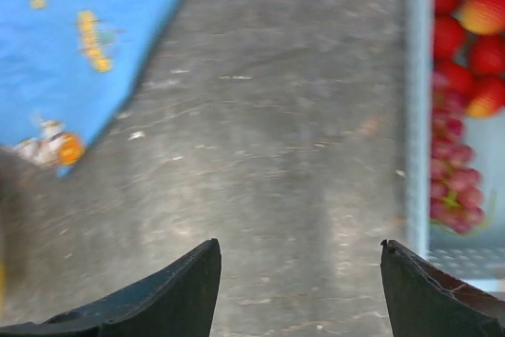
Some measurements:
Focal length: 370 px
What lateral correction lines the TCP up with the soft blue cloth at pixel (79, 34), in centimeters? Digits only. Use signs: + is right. -20.6
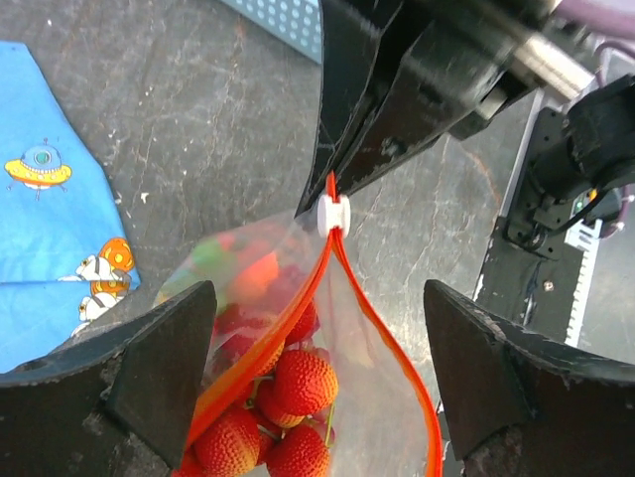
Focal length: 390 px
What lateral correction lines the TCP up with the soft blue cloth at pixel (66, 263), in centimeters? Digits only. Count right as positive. -22.8
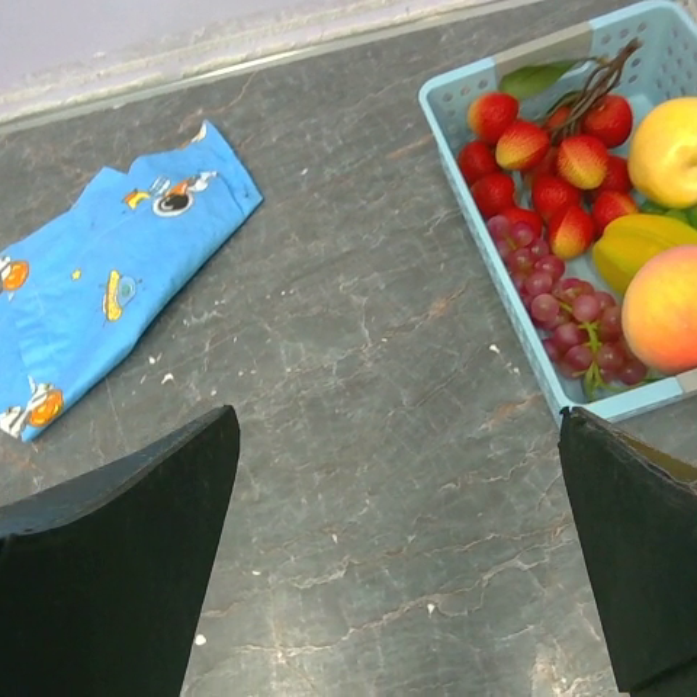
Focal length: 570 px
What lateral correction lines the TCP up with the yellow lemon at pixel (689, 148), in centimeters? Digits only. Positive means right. +18.8
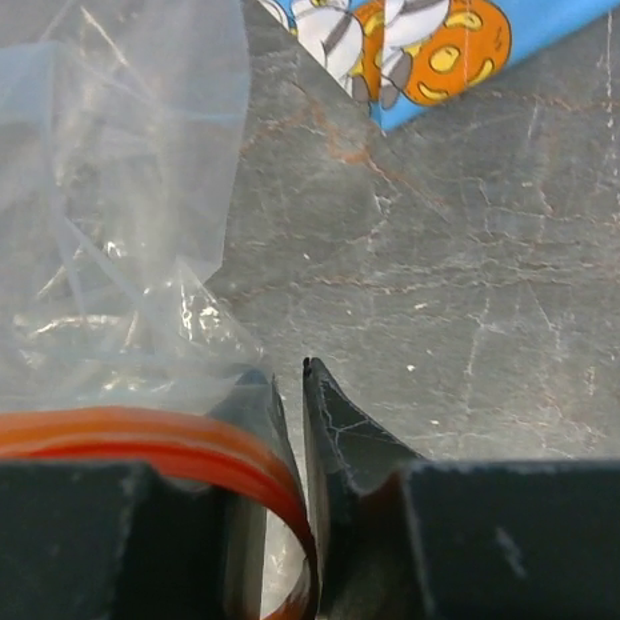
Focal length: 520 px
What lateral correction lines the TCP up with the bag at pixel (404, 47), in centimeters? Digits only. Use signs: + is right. +3.7
